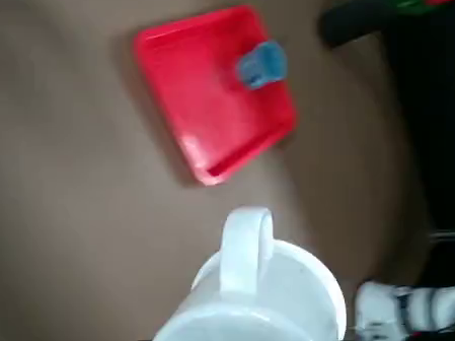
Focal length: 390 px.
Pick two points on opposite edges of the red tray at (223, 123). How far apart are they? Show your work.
Physical size: about 25.7 cm
Opposite edges: (188, 19), (253, 156)
Size in the image = sqrt((253 - 188)^2 + (156 - 19)^2) = 152 px
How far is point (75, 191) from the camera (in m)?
0.52
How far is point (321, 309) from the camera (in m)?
0.15
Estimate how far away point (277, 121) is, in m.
0.86
